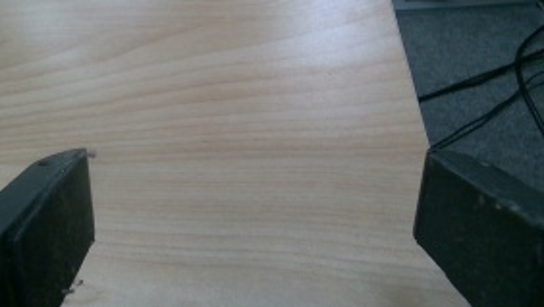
[INFO] deeper object, point (60, 259) vs the tabletop at pixel (151, 64): the tabletop at pixel (151, 64)
[INFO] closest between point (440, 275) and the grey floor at pixel (483, 45): point (440, 275)
[INFO] lens-to-point (157, 35) distance: 8 inches
[INFO] point (450, 95) depth (from camera): 43 inches
[INFO] lens-to-point (502, 93) distance: 42 inches
[INFO] distance from the tabletop at pixel (151, 64) to the grey floor at pixel (483, 45): 47 inches
[INFO] distance from point (415, 275) to point (60, 259): 4 inches
